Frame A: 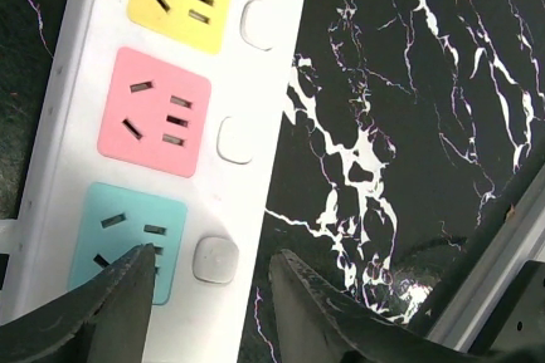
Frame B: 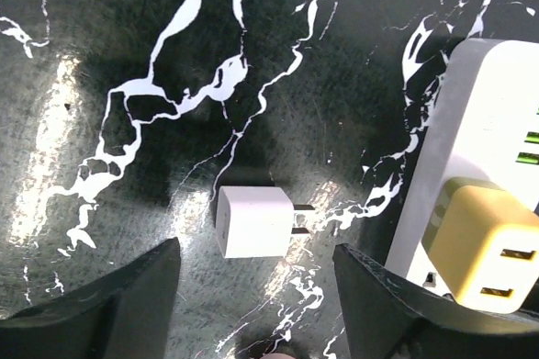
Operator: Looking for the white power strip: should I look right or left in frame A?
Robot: left
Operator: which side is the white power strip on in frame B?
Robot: right
